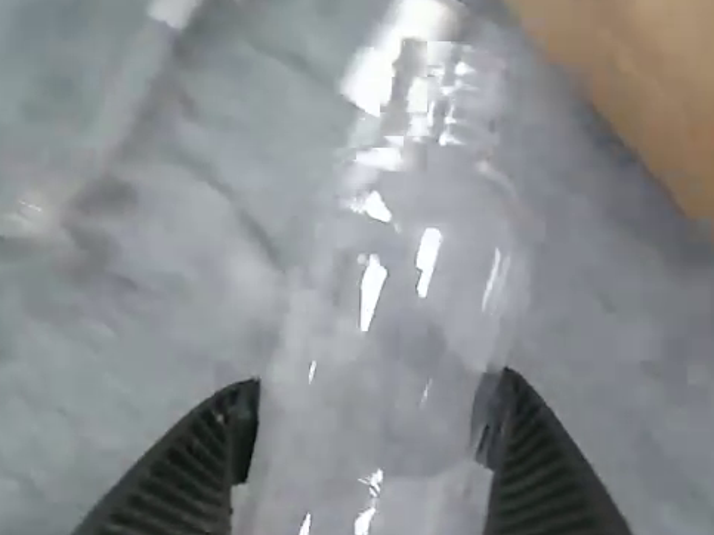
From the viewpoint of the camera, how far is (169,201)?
0.23 metres

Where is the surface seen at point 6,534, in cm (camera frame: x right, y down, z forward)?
(-13.2, 10.1, 25.6)

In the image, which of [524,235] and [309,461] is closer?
[309,461]

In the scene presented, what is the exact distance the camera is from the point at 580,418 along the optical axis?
0.804 ft

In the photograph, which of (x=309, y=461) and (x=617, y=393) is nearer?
(x=309, y=461)

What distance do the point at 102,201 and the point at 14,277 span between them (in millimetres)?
42

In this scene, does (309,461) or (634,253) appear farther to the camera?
(634,253)

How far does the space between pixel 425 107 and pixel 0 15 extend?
0.456 feet

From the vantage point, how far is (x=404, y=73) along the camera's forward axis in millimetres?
225

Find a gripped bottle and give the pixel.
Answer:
(396,275)

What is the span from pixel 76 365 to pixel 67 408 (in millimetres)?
17

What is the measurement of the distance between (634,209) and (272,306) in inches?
5.22

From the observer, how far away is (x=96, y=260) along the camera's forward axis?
237mm

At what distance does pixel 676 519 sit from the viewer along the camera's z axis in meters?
0.25

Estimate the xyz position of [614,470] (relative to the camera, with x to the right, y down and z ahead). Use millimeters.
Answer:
(99, 78, 249)

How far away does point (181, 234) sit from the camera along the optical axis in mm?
235

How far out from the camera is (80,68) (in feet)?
0.74

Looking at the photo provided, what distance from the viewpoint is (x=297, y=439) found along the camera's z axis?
14.5 centimetres
